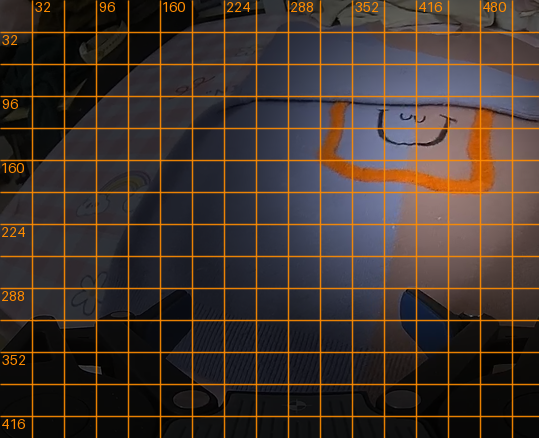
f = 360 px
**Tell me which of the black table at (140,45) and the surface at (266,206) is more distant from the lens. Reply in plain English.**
Seen from the camera, of the black table at (140,45) and the surface at (266,206) the further one is the black table at (140,45).

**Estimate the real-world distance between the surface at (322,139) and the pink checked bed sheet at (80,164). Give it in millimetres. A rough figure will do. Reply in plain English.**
From the surface at (322,139) to the pink checked bed sheet at (80,164) it is 280 mm.

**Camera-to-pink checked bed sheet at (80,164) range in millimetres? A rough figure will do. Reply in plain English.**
In camera coordinates, the pink checked bed sheet at (80,164) has a depth of 377 mm.

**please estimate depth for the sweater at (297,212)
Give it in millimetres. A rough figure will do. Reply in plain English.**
From the viewpoint of this photo, the sweater at (297,212) is 241 mm away.

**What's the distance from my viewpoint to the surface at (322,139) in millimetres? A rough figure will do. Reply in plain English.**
The range from the camera to the surface at (322,139) is 285 mm.

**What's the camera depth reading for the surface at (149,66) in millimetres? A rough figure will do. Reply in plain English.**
The distance between the lens and the surface at (149,66) is 524 mm.

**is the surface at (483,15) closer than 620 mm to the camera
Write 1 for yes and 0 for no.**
1

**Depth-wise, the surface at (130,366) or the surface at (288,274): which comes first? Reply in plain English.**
Comparing how far the surface at (130,366) and the surface at (288,274) are from the camera, the nearer is the surface at (130,366).

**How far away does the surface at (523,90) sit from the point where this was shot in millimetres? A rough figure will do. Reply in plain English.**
Relative to the camera, the surface at (523,90) sits at a depth of 265 mm.

